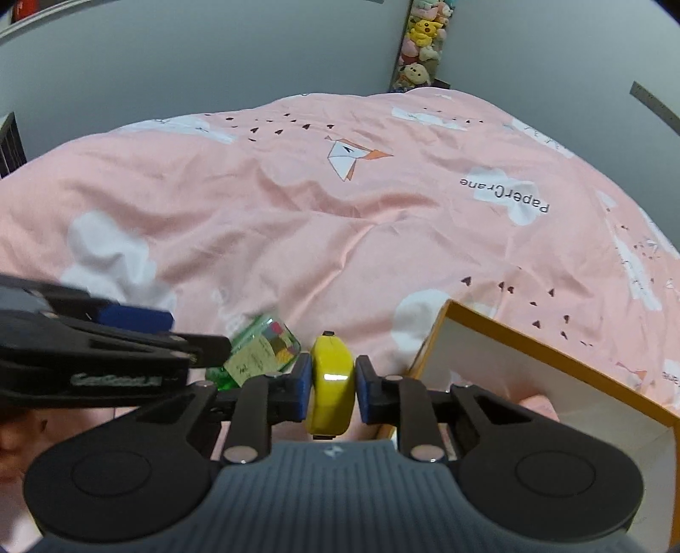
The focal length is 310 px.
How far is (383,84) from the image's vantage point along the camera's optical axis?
1.788m

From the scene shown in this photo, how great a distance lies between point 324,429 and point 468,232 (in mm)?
370

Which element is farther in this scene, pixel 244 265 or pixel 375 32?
pixel 375 32

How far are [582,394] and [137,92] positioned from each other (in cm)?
142.3

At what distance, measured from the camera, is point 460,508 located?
4.0 cm

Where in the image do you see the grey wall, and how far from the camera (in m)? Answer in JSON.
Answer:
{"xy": [213, 64], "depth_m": 1.007}

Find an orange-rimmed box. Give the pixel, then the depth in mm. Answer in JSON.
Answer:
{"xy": [553, 353], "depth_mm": 195}

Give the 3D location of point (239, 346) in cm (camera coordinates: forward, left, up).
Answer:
(25.1, 7.7, -4.9)

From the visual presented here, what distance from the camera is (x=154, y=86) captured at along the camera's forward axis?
2.953ft

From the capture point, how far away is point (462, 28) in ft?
4.489

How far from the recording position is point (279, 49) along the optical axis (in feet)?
3.804

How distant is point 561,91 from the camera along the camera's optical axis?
1.220m

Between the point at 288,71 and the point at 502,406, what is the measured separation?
164.5 cm

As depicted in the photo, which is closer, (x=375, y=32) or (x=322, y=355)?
(x=322, y=355)

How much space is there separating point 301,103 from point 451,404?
2.229ft

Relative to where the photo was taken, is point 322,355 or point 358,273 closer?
point 322,355

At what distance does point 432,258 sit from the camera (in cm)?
32.6

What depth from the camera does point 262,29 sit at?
1027mm

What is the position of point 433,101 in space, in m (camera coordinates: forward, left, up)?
(0.832, -0.304, 0.572)
